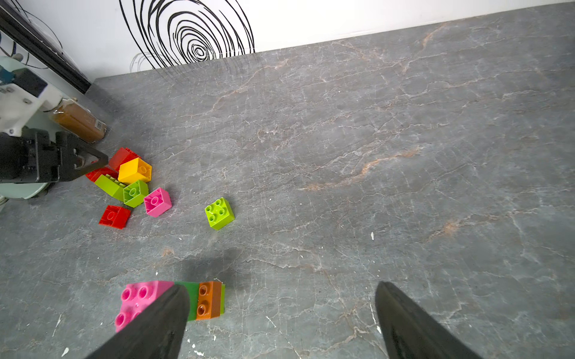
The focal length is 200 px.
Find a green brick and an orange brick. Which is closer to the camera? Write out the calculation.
Green brick: pixel (218, 211), depth ≈ 28.8 cm
Orange brick: pixel (210, 288), depth ≈ 21.0 cm
Compare the depths: 21.0 < 28.8
Closer to the camera: orange brick
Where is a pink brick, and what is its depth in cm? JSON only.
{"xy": [156, 201], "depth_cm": 32.4}
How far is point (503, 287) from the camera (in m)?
0.199
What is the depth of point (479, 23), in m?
0.350
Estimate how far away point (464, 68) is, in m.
0.319
